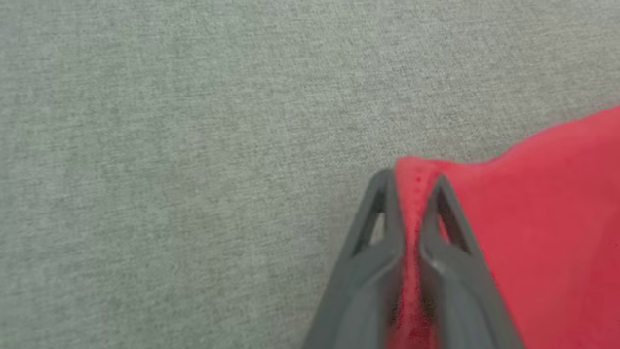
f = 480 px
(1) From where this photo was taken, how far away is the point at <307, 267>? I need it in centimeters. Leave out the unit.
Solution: 13.8
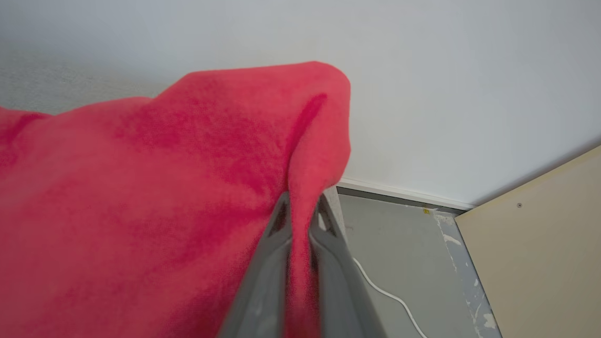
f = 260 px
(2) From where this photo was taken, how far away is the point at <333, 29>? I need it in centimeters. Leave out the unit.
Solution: 35.7
